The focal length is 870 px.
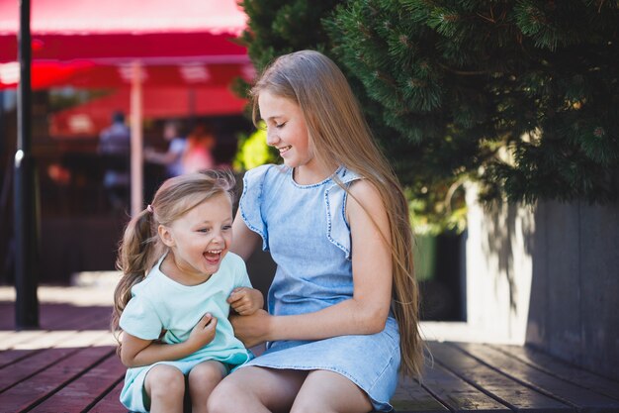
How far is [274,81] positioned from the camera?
242 centimetres

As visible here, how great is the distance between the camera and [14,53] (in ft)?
22.0

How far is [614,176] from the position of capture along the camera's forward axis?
321 cm

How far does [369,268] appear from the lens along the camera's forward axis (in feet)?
7.61

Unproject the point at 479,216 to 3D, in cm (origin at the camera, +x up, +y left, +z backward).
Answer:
(-6, -101, -520)

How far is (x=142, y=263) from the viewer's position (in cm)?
243

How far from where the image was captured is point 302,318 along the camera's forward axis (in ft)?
7.68

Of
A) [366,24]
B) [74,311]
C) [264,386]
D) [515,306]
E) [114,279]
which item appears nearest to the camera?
[264,386]

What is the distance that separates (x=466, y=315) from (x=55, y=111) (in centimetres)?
675

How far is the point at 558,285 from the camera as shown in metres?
3.85

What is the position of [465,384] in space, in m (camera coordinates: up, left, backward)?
(-0.64, -0.56, -3.13)

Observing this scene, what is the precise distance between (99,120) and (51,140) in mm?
622

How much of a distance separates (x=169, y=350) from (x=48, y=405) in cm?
82

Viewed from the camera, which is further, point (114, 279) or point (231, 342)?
point (114, 279)

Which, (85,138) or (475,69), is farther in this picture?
(85,138)

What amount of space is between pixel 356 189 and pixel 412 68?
18.6 inches

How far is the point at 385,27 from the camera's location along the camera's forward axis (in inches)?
101

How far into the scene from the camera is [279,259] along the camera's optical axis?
8.36ft

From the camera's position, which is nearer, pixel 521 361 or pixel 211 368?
pixel 211 368

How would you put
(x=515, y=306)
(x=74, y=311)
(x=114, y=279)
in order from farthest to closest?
1. (x=114, y=279)
2. (x=74, y=311)
3. (x=515, y=306)

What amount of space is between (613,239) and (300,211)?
142 centimetres

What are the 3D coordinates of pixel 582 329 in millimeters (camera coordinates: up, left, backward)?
(-504, -1124, -3572)

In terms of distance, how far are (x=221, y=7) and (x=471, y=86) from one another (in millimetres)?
3942
